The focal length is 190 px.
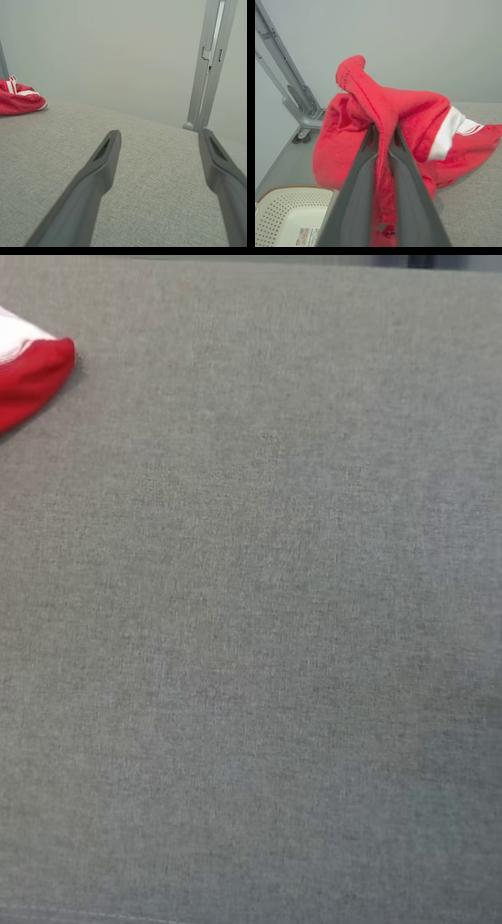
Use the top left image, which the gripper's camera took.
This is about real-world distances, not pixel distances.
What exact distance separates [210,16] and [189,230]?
1.818 ft

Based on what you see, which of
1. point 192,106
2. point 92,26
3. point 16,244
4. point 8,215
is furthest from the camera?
point 92,26

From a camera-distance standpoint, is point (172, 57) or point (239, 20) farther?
point (172, 57)

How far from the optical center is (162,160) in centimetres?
28.8

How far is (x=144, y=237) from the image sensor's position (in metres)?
0.19

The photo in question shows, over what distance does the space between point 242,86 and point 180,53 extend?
0.22 metres

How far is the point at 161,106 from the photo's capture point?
709 millimetres

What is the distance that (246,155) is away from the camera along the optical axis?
0.31 meters

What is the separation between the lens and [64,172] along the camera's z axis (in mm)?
271

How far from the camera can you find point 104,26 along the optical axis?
0.70 m

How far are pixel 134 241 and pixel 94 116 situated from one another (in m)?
0.28

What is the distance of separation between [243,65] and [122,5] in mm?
431

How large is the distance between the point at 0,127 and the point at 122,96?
0.47 m

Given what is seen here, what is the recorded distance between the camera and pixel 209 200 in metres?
0.22

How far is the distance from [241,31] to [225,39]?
4.7 cm

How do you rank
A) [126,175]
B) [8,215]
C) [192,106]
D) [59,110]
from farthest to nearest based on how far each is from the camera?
[192,106]
[59,110]
[126,175]
[8,215]

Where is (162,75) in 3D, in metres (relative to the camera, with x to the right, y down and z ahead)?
(0.138, -0.167, 0.657)

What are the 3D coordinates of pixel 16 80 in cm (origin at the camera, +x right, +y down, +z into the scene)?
(-26.9, -10.9, 52.7)

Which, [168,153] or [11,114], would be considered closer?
[168,153]

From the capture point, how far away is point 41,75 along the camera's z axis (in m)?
0.98

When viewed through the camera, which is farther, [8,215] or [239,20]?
[239,20]

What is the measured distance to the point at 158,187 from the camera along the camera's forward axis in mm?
241

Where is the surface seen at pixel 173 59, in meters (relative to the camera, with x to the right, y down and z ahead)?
(0.166, -0.209, 0.614)
